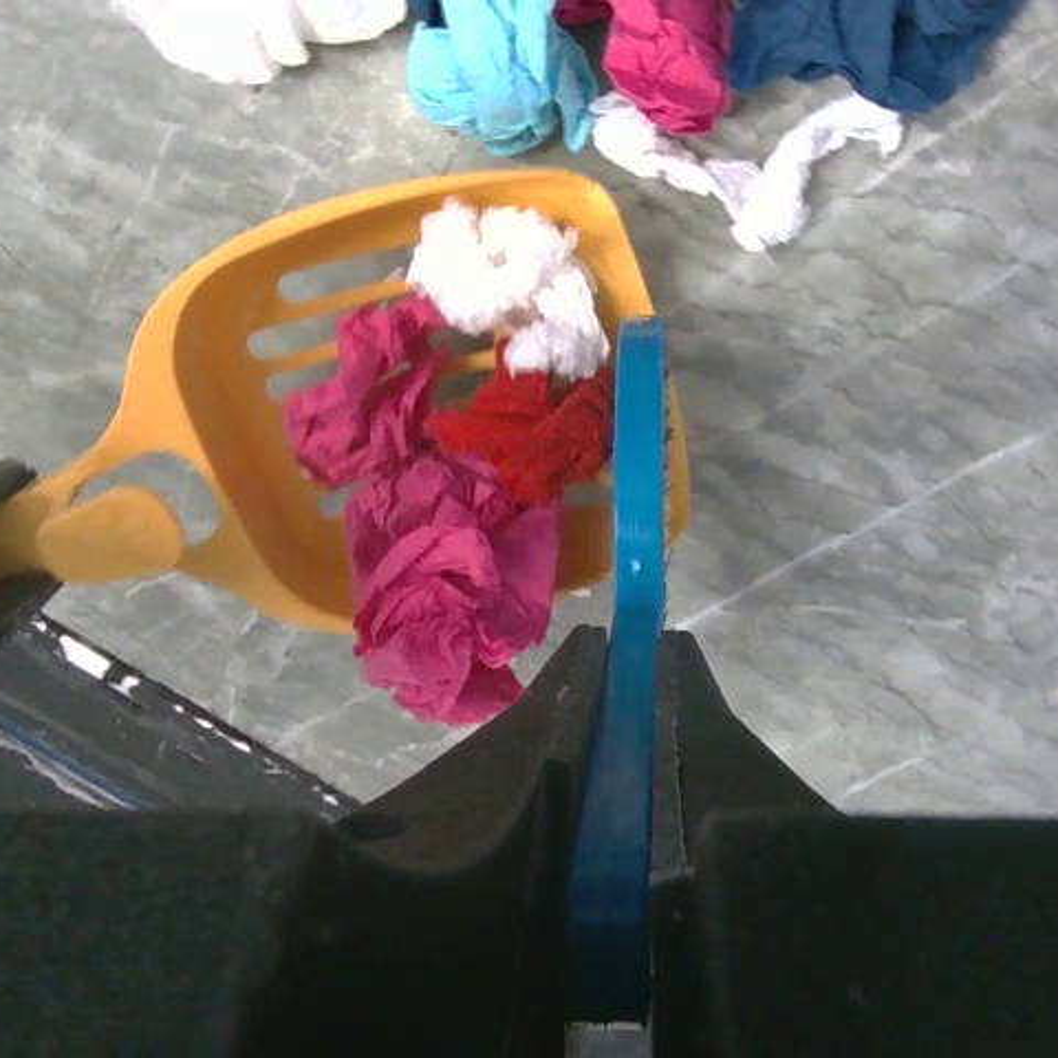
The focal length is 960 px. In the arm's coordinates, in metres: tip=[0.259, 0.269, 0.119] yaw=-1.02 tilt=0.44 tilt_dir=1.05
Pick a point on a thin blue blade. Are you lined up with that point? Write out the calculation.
Thin blue blade: at (609, 946)
Going straight down, the gripper lands at: (743, 401)
Error right in the picture ≈ 0.015 m, after correcting for the viewing angle (in raw pixels, the point is left of the landing spot)
Error up in the picture ≈ 0.012 m, after correcting for the viewing angle (in raw pixels, the point is below the landing spot)
Picture right, in the arm's axes = (cos(yaw), sin(yaw)) = (cos(-1.02), sin(-1.02)) = (0.523, -0.852)
Picture up, in the arm's axes = (-sin(yaw), cos(yaw)) = (0.852, 0.523)
Move = error right × picture right + error up × picture up = 0.015 × (0.523, -0.852) + 0.012 × (0.852, 0.523) = (0.018, -0.007) m
New position = tip + move = (0.259, 0.269) + (0.018, -0.007) = (0.277, 0.262) m
Distance to move = √(0.018² + (-0.007)²) = 0.019 m
Lined up (within 0.02 m)? 0.019 < 0.02, so yes
